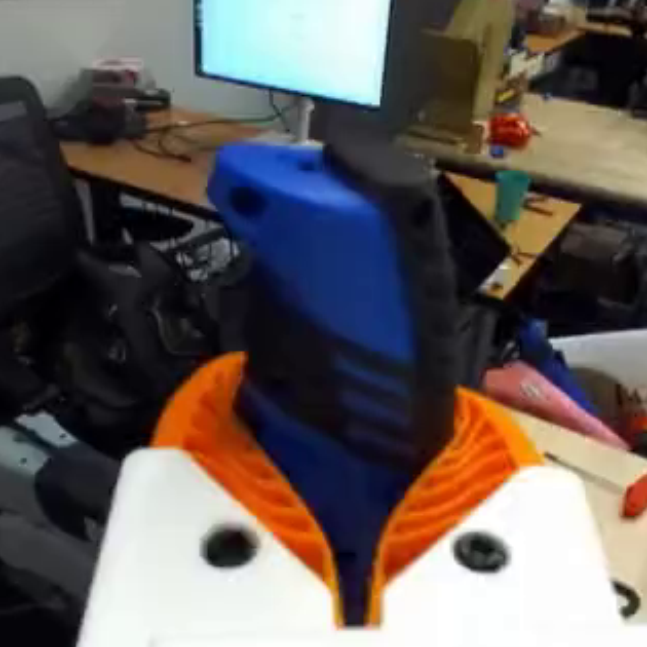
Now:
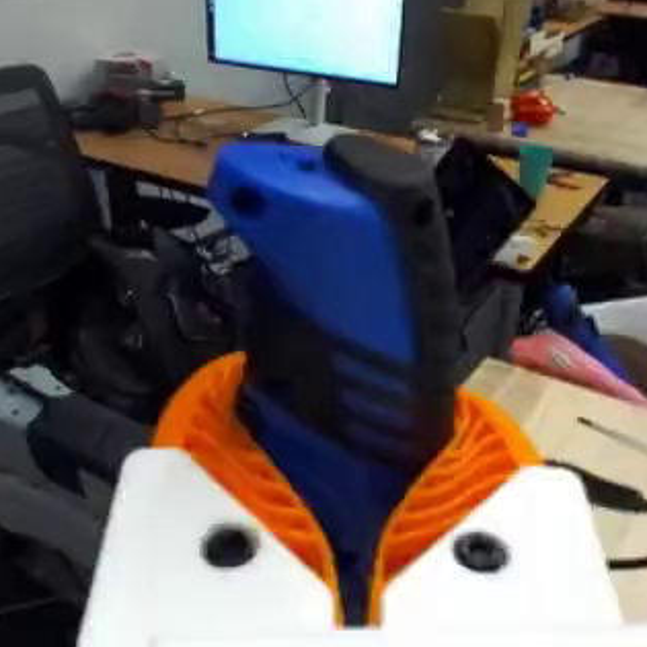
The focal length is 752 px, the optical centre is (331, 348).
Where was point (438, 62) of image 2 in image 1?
[420, 82]
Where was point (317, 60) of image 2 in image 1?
[302, 77]
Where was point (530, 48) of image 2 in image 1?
[511, 69]
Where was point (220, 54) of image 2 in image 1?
[207, 68]
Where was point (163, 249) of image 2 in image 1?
[147, 263]
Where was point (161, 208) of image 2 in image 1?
[145, 222]
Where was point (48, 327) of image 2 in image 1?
[30, 338]
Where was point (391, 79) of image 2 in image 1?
[374, 99]
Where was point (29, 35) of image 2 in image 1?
[17, 46]
